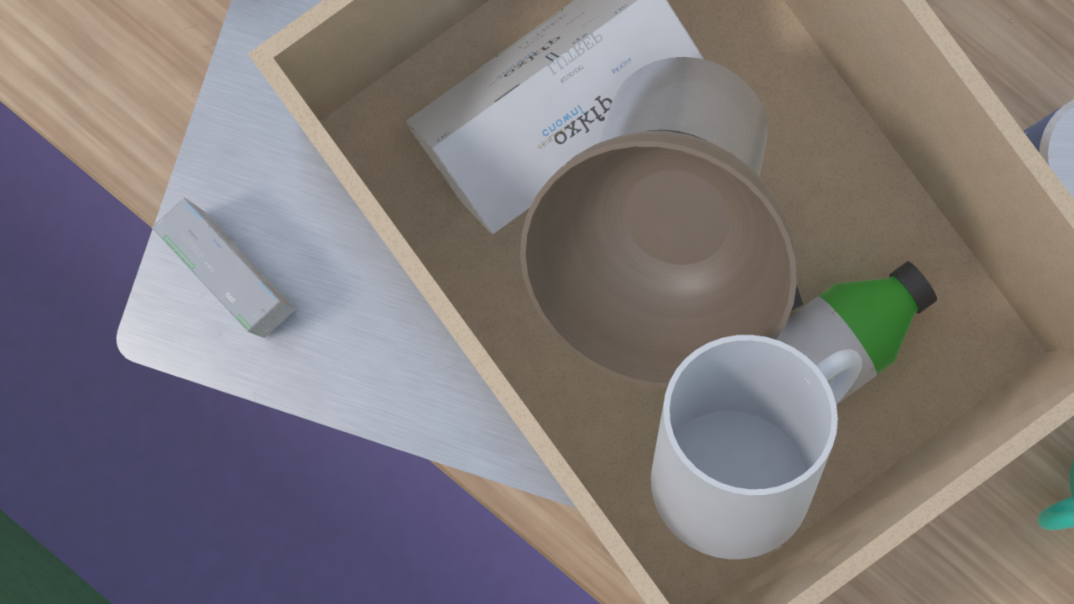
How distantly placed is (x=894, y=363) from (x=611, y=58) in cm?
26.7

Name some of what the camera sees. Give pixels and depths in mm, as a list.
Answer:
- box [542, 101]: 1168 mm

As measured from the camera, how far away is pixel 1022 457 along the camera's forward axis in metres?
1.261

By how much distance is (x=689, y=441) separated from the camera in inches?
43.68

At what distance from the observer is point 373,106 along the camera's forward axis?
127.0cm

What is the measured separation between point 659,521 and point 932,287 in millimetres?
223

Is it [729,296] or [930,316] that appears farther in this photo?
[930,316]

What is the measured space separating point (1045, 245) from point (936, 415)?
0.181 metres

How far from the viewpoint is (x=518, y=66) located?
47.14 inches

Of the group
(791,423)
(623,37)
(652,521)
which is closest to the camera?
(791,423)

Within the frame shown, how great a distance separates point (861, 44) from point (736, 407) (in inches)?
9.12

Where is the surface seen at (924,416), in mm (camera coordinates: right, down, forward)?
(239, 71, 1257)

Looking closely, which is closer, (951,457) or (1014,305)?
(951,457)

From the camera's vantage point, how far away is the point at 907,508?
1.056 meters

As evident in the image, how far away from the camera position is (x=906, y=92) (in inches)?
45.72

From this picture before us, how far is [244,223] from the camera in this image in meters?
1.268

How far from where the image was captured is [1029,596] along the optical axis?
1.255 meters

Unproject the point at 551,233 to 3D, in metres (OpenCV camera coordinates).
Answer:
(0.008, -0.037, 1.099)
